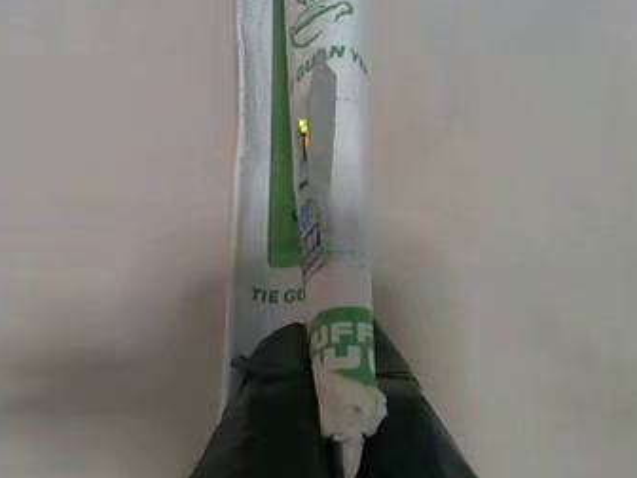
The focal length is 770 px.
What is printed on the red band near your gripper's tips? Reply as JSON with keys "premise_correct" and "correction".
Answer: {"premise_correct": false, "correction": "The band near the gripper's tips is green, not red, and has white letters on it."}
How far off is the point at x=488, y=272 from the rolled white-and-green packet at x=311, y=99 in inches? Answer in a sentence.
Answer: The Euclidean distance from the rolled white-and-green packet at x=311, y=99 to the point at x=488, y=272 measures 1.8 inches.
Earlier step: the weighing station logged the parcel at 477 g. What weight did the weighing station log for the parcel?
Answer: 477 g
The point at x=455, y=59 — depth in inches? Answer in a sentence.
Answer: Relative to the camera, the point at x=455, y=59 sits at a depth of 5.8 inches.
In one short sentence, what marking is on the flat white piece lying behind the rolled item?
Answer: It has a green vertical stripe with green lettering below it.
From where this photo was taken, how far away is the rolled white-and-green packet at x=311, y=99 in inches? Answer in a sentence.
Answer: The distance from the camera to the rolled white-and-green packet at x=311, y=99 is 4.3 inches.
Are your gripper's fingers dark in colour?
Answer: Yes, they're black.
